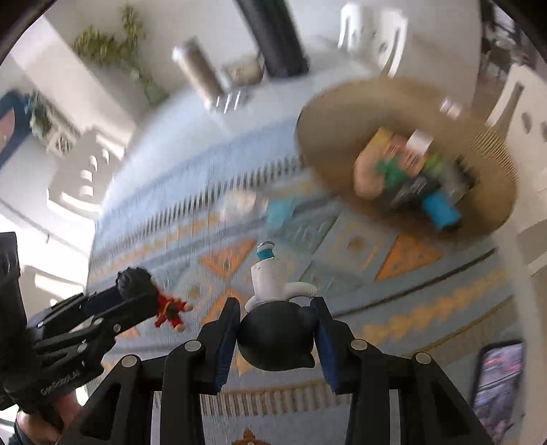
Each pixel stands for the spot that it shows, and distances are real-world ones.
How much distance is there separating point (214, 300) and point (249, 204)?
0.12m

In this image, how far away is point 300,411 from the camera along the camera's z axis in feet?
0.49

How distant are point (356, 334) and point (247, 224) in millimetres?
180

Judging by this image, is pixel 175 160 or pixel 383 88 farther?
pixel 175 160

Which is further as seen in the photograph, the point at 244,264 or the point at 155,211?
the point at 155,211

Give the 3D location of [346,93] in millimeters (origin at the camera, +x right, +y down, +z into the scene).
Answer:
(102, -187, 264)

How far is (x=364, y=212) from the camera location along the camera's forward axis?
204 millimetres

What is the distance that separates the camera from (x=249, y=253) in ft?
0.83

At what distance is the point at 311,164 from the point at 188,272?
7.92 inches

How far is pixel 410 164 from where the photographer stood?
8.71 inches

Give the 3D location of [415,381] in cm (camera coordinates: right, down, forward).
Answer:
(4.9, 5.2, 4.8)

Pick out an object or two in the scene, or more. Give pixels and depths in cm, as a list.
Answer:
- rug (394, 315): 17.1 cm
- basket (341, 112): 27.0 cm

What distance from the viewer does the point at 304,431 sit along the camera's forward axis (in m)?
0.14

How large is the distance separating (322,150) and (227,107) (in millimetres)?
331

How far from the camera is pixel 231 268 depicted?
25.1 centimetres

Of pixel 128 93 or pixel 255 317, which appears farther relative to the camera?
pixel 128 93

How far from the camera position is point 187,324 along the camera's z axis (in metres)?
0.23

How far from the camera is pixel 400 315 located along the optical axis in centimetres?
16.9
